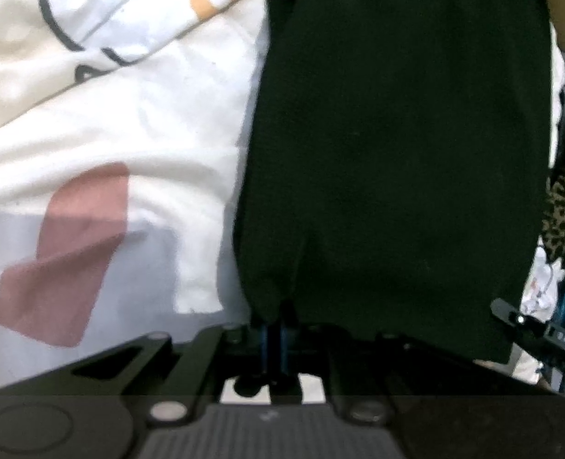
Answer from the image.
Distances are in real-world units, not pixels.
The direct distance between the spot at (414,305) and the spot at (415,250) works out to 4.6 cm.
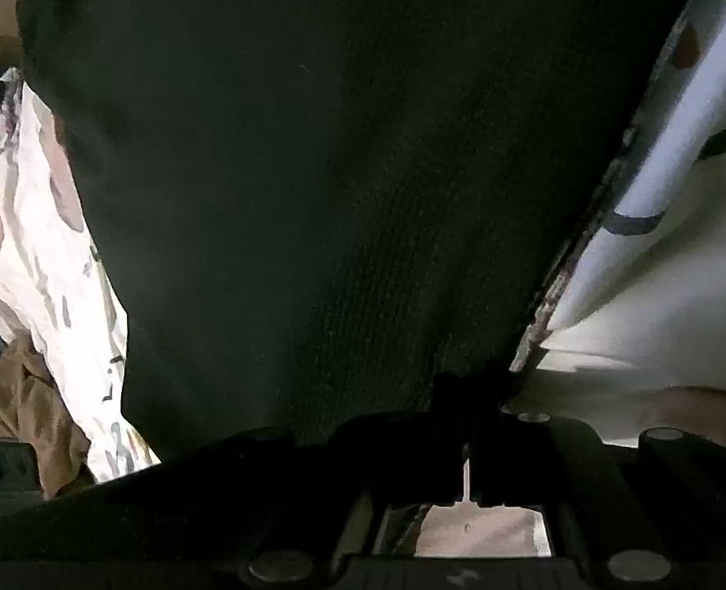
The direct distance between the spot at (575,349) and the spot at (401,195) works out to 5.8 cm.
